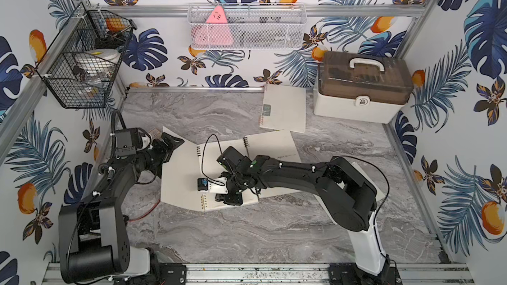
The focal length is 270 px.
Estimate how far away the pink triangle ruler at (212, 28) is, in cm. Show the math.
True size ≈ 11.3 cm
Opposite edges: (212, 11), (212, 46)
Size in the image = 46 − 11 = 35 px
Depth = focal length × true size / size in the image = 270 × 11.3 / 35 = 87.2 cm
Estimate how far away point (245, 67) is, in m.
1.19
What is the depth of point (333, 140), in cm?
106.7
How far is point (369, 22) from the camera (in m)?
1.01
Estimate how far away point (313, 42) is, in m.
1.08
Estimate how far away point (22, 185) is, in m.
0.68
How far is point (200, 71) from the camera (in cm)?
120.9
